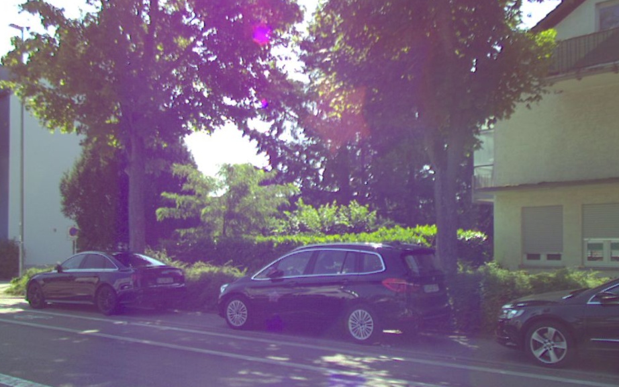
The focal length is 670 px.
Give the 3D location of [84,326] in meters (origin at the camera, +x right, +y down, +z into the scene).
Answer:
(-4.45, 2.56, 12.90)

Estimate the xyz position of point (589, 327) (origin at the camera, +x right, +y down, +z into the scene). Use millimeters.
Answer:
(3533, 1656, 8673)

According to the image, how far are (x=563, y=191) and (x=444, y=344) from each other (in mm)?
10112

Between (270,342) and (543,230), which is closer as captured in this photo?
(270,342)

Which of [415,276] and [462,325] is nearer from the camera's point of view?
[415,276]

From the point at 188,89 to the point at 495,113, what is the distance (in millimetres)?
9976

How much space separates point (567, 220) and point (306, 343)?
37.1 ft

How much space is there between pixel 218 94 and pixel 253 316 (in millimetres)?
10113

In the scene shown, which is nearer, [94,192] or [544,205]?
[544,205]

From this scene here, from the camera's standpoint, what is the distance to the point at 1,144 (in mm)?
34331

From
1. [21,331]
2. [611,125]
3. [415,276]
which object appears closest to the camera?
[415,276]

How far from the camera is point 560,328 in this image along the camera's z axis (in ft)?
29.5

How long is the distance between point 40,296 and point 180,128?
5.89 metres

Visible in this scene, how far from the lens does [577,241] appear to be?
19300 mm

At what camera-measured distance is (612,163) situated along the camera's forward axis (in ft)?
61.6

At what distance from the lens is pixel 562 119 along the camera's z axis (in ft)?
65.2

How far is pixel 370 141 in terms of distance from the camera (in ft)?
115

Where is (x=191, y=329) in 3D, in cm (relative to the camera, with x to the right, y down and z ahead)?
(-229, 257, 1278)

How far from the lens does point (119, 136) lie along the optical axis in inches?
746

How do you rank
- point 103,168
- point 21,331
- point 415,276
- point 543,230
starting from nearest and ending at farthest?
point 415,276
point 21,331
point 543,230
point 103,168

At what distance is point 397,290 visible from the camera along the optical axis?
10466 millimetres

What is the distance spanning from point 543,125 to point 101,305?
44.1 feet

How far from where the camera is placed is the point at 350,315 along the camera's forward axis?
10.9 metres
